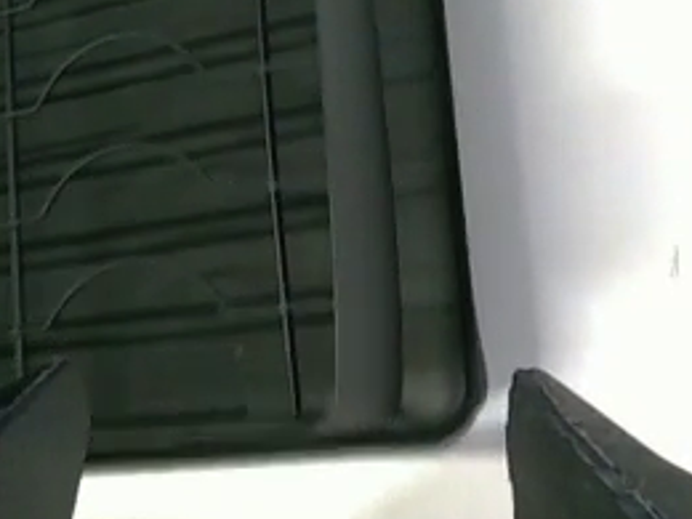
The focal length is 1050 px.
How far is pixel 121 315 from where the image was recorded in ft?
1.15

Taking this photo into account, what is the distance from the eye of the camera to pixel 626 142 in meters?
0.33

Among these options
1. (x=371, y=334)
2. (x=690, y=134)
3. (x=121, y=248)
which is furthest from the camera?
(x=121, y=248)

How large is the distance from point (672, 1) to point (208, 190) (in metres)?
0.16

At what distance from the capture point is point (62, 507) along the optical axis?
0.14 metres

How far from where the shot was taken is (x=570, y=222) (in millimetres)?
335

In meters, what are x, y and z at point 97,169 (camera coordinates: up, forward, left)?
(0.031, 0.361, 0.086)

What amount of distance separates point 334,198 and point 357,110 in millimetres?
33

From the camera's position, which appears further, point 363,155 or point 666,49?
point 666,49

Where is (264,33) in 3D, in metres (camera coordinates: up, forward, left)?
(0.074, 0.344, 0.027)

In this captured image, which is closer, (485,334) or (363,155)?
(363,155)

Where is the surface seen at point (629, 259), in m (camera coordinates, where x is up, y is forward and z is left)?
(0.000, 0.328, -0.088)

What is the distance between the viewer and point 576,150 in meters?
0.34

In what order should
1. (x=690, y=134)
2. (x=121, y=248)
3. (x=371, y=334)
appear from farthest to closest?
(x=121, y=248)
(x=690, y=134)
(x=371, y=334)

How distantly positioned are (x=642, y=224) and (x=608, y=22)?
67 mm

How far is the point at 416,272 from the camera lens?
30.6 centimetres

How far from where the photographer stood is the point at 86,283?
35.6 cm

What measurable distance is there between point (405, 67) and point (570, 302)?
90 millimetres

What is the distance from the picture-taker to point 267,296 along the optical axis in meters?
0.33

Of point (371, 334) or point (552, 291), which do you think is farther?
point (552, 291)

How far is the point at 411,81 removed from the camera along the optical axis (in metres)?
0.31

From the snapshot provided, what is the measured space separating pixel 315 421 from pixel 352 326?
0.166 feet

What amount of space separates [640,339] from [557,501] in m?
0.22
